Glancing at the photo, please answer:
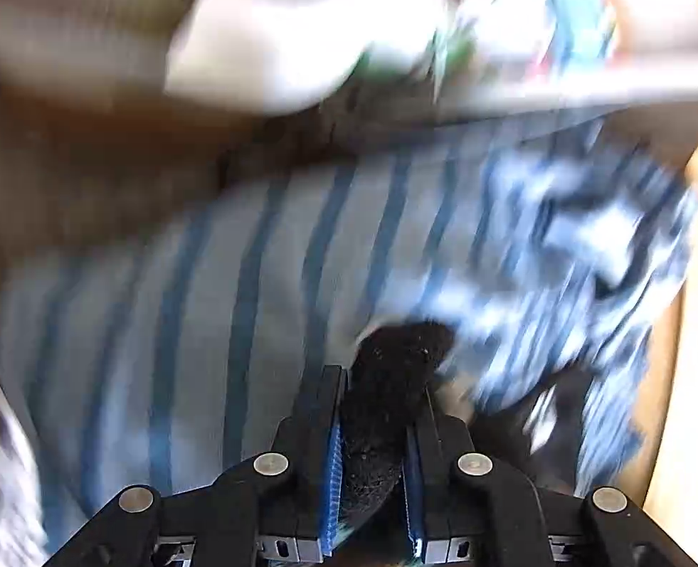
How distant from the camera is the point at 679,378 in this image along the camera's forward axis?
539mm

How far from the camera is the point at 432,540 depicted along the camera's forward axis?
65mm

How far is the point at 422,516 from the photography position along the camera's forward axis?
0.230ft

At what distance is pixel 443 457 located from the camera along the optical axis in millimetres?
83

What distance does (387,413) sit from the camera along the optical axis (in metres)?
0.098

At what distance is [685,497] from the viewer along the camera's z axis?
0.562 metres

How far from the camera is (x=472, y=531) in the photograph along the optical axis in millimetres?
65

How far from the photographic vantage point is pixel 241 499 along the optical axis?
0.069 m

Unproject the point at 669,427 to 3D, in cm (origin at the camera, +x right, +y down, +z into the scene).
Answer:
(53.6, 25.0, 56.9)

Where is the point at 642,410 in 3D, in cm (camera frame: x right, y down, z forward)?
(49.2, 22.0, 60.1)

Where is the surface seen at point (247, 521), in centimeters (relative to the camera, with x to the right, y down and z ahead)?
(-1.7, 3.9, 6.3)

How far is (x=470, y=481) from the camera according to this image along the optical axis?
7.3cm
